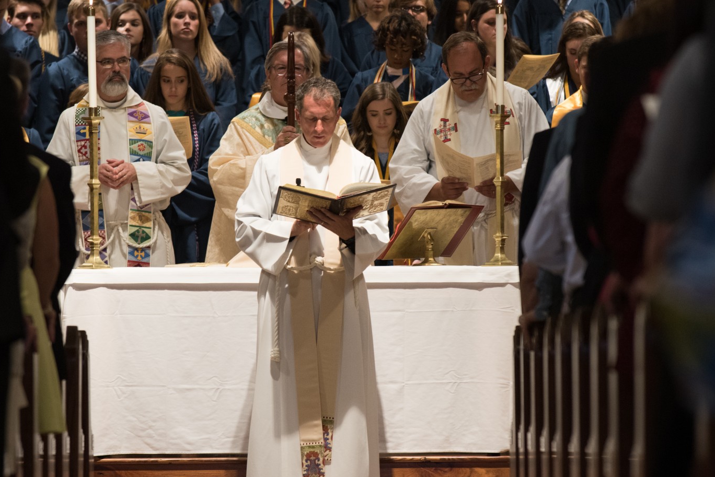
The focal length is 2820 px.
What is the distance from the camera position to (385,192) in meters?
11.6

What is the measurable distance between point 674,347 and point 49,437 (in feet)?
19.0

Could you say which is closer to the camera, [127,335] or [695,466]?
[695,466]

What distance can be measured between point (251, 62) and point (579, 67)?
529 cm

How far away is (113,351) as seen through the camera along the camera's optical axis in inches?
500

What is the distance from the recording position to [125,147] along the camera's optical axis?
617 inches

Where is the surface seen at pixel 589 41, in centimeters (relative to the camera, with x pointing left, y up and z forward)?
(-113, 96, 1378)

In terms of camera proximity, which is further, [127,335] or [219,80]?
[219,80]

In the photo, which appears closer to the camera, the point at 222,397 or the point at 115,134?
the point at 222,397

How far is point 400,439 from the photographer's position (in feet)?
42.0

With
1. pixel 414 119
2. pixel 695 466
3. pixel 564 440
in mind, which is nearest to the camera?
pixel 695 466

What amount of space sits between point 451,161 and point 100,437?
8.97 feet

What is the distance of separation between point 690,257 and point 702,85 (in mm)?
1415

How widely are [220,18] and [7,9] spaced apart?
6.40ft

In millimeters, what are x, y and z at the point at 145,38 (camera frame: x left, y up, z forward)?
(1432, 1346, 19031)

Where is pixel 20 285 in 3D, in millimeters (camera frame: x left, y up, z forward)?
(850, -119, 7116)

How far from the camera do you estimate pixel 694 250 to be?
11.7ft

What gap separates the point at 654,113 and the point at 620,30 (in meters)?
1.35

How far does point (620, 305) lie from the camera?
6.93 m

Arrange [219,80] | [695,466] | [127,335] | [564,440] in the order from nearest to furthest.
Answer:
1. [695,466]
2. [564,440]
3. [127,335]
4. [219,80]

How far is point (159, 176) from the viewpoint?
15.2m

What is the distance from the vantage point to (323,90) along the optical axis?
12592 millimetres

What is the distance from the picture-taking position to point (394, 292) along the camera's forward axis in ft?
42.5
